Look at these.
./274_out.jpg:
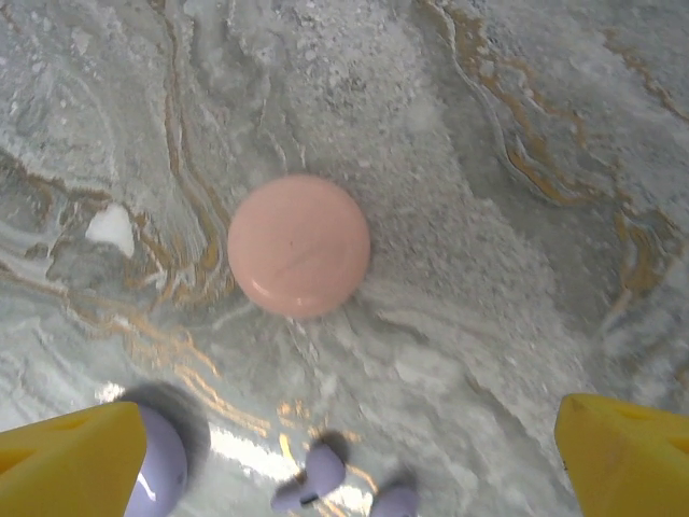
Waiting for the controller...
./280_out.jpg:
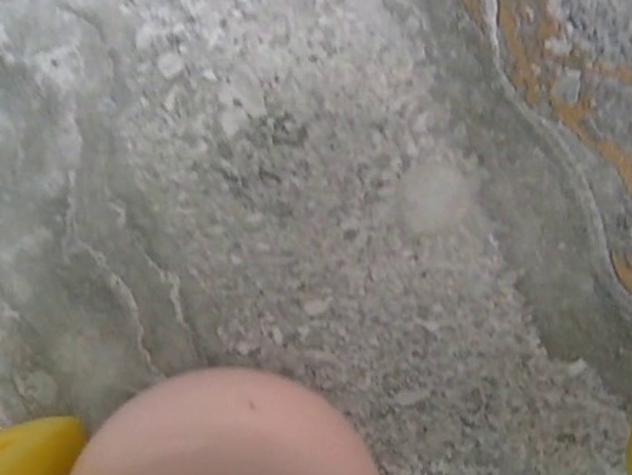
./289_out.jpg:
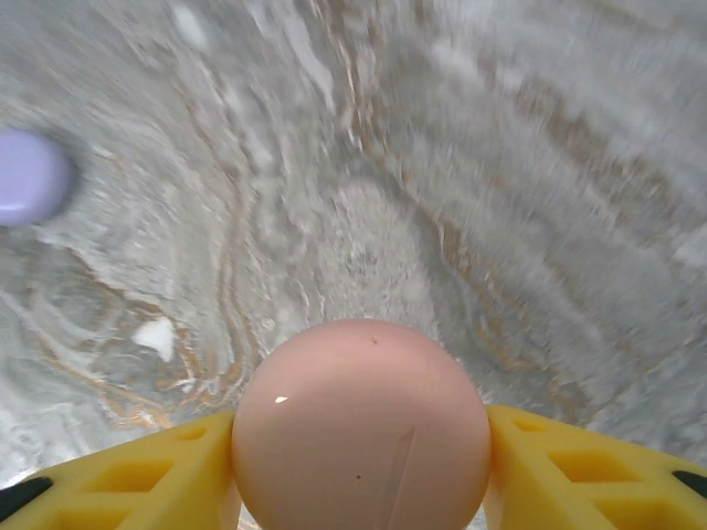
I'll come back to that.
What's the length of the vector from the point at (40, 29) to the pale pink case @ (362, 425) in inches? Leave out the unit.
12
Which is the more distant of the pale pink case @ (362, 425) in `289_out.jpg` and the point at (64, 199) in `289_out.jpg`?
point at (64, 199) in `289_out.jpg`
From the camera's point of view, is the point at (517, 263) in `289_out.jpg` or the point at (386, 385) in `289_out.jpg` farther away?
point at (517, 263) in `289_out.jpg`
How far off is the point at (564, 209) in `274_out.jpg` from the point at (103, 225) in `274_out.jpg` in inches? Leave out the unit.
7
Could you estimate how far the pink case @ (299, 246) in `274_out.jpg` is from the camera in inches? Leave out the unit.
6
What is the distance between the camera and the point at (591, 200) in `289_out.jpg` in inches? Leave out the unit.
9
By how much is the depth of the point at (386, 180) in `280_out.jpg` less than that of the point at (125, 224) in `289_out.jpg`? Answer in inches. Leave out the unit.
5
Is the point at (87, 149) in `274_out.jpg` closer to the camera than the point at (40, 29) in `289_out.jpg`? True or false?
True.
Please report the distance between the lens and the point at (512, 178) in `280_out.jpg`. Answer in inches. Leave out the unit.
4
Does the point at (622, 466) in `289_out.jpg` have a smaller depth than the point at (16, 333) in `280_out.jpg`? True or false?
True.
